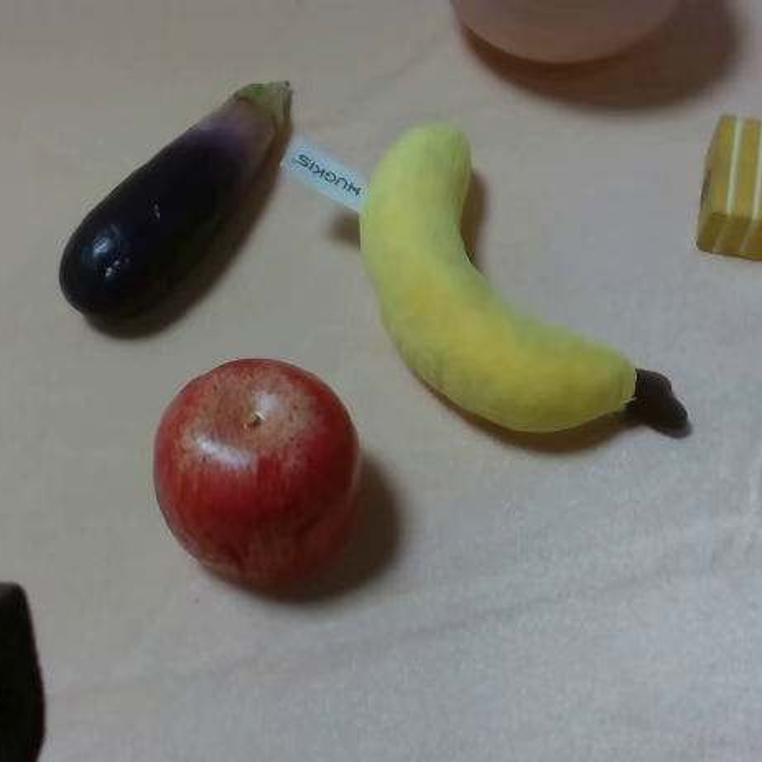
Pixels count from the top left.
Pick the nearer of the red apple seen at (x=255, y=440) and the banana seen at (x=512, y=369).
The red apple
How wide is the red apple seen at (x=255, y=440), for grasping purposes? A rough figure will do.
3 inches
